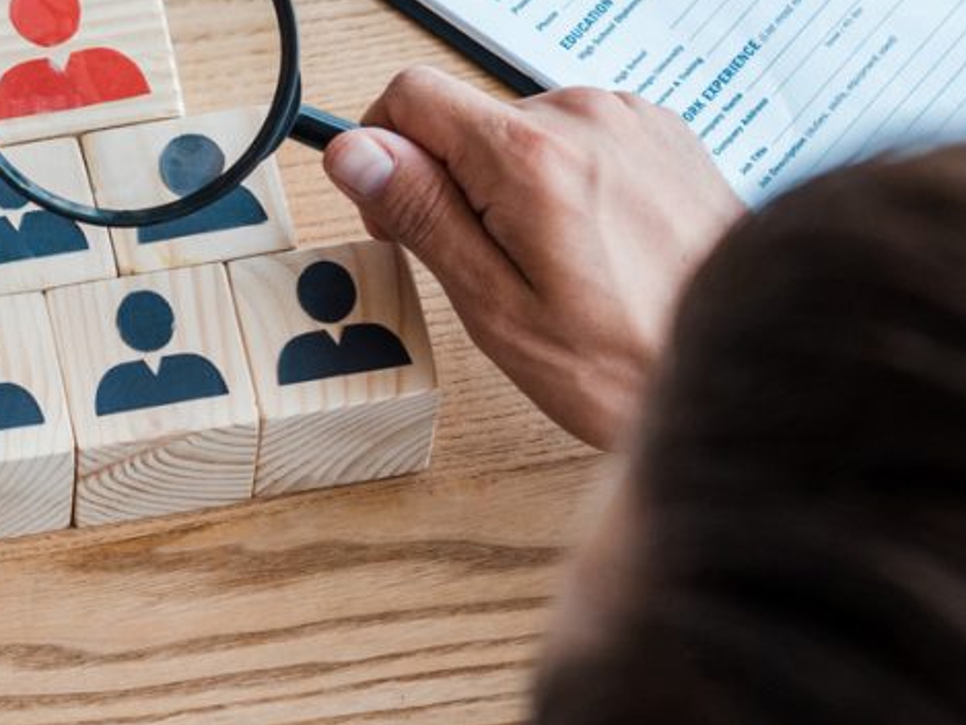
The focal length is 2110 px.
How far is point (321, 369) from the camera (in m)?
0.89
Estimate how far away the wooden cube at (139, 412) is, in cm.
88.0
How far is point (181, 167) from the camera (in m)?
0.91
